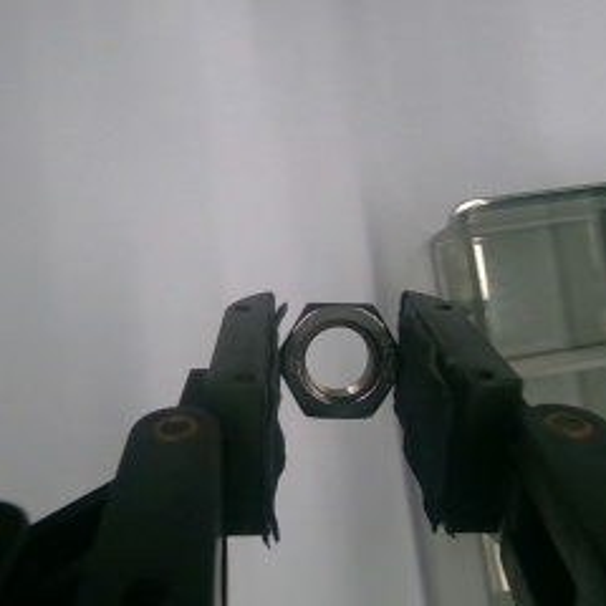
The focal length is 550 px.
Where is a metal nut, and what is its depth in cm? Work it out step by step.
Position in the image: (329, 402)
Endpoints: (338, 304), (338, 417)
Size in the image = 417 - 304 = 113 px
Physical size ≈ 2.0 cm
Distance = focal length · physical size / size in the image = 550 · 2.0 / 113 = 9.7 cm
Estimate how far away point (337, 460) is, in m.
0.187
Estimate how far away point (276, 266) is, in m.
0.190
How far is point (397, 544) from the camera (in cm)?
18.7
